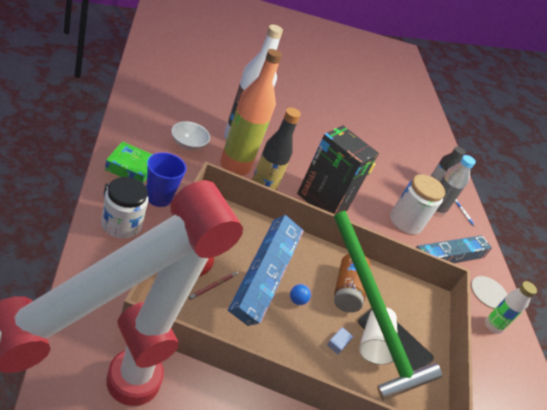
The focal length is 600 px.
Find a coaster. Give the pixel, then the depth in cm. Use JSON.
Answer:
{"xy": [488, 291], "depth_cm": 133.6}

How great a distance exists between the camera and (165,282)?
75.2cm

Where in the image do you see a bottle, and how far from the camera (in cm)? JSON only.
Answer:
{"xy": [277, 152], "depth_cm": 122.5}

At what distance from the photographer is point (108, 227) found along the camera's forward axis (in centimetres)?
110.7

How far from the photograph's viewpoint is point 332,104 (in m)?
1.717

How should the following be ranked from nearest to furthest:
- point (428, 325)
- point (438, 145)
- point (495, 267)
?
1. point (428, 325)
2. point (495, 267)
3. point (438, 145)

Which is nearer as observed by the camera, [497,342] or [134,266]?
[134,266]

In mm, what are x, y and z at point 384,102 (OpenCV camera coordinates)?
(337, -311, 1820)

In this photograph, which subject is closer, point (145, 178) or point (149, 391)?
point (149, 391)

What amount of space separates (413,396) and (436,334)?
17.0cm

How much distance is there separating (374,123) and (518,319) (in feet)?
2.235

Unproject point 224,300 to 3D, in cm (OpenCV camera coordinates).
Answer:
(-9.0, 17.5, 109.4)

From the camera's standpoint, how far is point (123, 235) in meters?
1.115

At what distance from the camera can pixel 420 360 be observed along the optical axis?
3.685 ft

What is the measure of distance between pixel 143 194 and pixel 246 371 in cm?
36.7

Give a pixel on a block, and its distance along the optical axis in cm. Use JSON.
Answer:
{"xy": [339, 341], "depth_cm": 108.5}

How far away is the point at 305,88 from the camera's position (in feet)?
5.698

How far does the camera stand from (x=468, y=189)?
162.0cm

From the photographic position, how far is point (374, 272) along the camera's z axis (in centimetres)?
127.0

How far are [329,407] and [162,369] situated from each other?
28.2 centimetres
